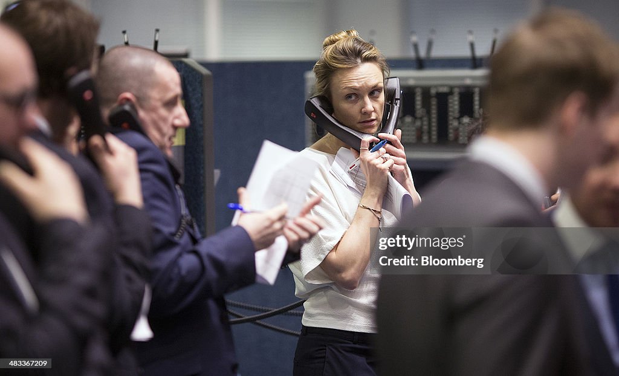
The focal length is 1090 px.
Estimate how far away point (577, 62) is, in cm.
151.0
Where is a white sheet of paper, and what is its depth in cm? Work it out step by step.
Pixel: (274, 191)
Opposite edges: (264, 282), (284, 147)
Size in the image = sqrt((284 - 264)^2 + (282 - 147)^2) = 136 px
True size: about 24.9 cm
Depth = focal length * true size / size in the image = 1090 * 24.9 / 136 = 199.6 cm
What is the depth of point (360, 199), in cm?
232.6
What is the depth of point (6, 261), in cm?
149.9
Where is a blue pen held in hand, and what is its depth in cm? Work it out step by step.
Pixel: (370, 150)
Opposite edges: (349, 168), (387, 139)
Size in the image = sqrt((387 - 349)^2 + (168 - 139)^2) = 48 px
True size: about 10.4 cm
Depth = focal length * true size / size in the image = 1090 * 10.4 / 48 = 236.2 cm
